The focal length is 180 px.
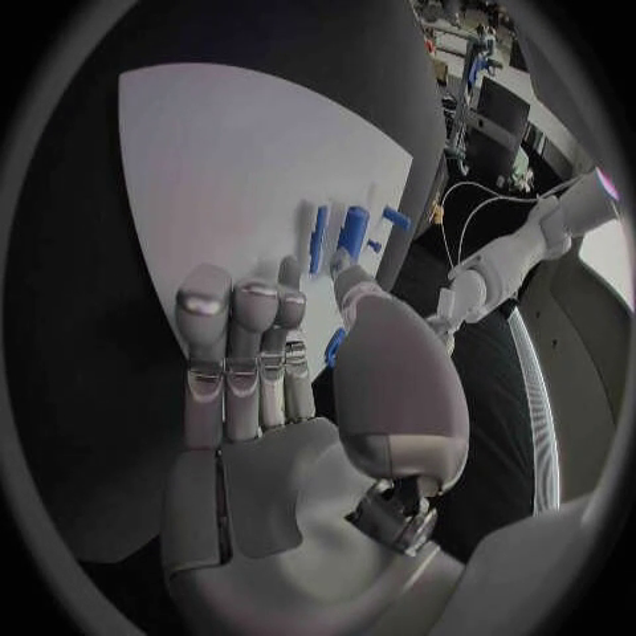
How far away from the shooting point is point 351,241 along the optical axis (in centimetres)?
16.0

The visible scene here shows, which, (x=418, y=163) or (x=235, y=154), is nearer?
(x=235, y=154)

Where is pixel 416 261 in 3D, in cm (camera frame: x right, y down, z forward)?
(139.2, -59.8, 211.6)

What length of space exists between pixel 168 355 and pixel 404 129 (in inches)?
13.88

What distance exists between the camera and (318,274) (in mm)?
195

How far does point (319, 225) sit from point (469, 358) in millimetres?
1773

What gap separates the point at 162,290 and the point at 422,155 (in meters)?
0.476

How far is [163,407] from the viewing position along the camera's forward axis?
4.50 inches

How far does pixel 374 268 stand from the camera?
1.169 ft

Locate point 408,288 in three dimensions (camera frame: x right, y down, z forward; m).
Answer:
(0.994, -0.243, 1.686)

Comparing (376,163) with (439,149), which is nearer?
(376,163)

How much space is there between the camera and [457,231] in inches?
83.23

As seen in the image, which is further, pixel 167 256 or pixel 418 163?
pixel 418 163

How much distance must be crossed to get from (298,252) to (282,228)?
0.096 feet

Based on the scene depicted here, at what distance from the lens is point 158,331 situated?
9.0 cm

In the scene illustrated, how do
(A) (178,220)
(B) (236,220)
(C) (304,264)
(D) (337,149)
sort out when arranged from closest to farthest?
(A) (178,220), (B) (236,220), (D) (337,149), (C) (304,264)

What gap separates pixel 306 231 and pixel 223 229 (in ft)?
0.246

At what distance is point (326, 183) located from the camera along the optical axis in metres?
0.137

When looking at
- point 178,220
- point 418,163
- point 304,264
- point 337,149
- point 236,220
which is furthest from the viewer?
point 418,163

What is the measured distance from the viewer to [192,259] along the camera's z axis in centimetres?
8.7

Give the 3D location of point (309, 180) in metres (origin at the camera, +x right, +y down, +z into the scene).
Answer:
(-0.002, -0.084, 0.122)

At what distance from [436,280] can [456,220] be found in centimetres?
108.2

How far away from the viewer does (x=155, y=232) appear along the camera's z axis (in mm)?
64
